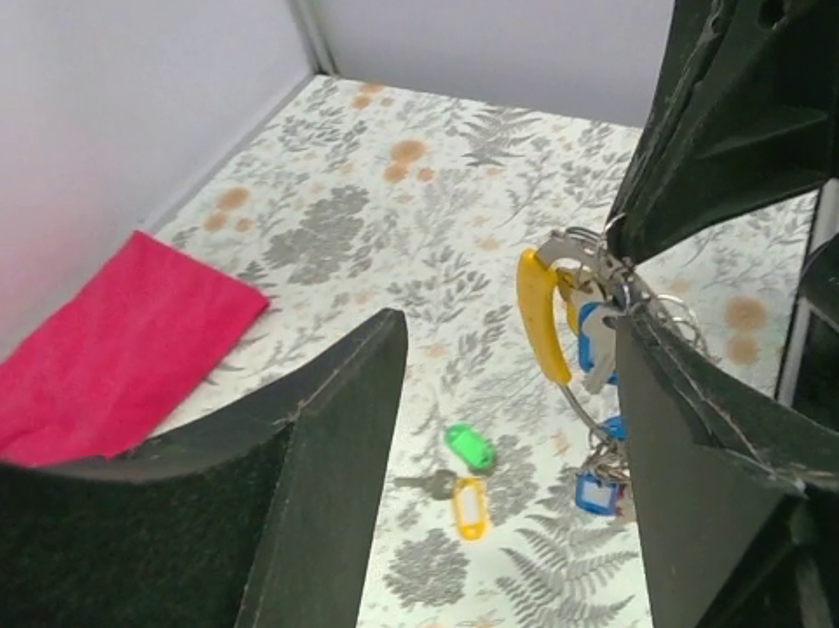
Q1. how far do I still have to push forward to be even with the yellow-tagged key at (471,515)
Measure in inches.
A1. 3.7 in

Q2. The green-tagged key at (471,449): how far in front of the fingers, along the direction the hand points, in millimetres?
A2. 147 mm

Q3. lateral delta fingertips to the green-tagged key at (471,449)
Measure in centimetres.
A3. left by 3.9 cm

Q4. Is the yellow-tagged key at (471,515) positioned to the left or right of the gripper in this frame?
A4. left

